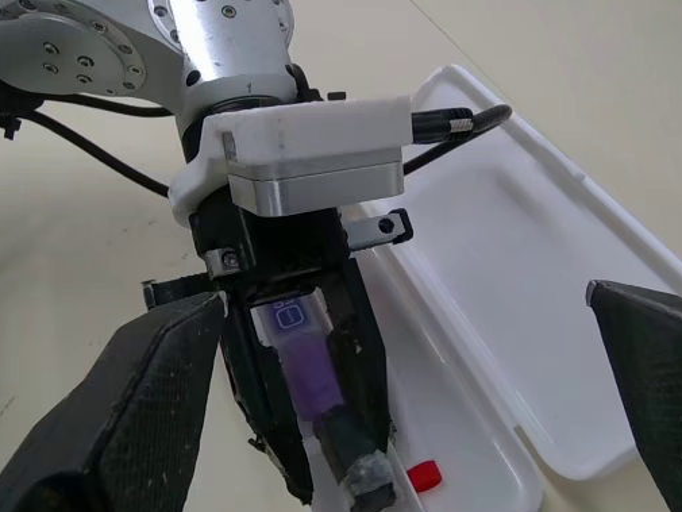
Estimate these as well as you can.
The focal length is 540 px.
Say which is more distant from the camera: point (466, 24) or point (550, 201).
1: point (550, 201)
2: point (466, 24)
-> 2
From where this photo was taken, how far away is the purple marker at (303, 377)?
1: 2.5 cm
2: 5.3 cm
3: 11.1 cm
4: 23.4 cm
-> 4
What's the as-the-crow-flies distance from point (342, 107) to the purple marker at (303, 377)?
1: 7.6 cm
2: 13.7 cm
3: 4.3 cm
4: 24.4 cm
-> 2
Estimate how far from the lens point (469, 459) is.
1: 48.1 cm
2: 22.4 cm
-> 2
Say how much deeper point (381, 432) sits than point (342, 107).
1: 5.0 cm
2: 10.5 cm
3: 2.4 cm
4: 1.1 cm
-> 1
